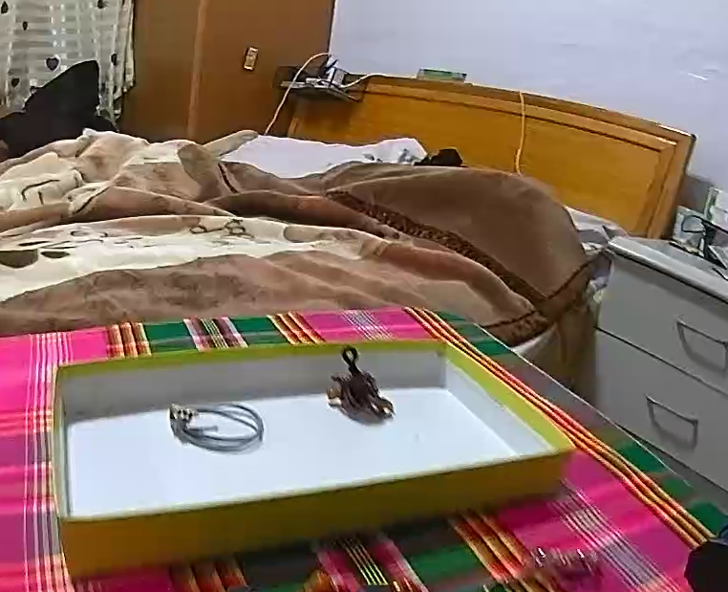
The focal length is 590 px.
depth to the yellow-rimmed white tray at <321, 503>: 25.0 centimetres
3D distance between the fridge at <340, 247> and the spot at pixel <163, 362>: can't see any fridge
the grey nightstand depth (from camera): 86.7 centimetres
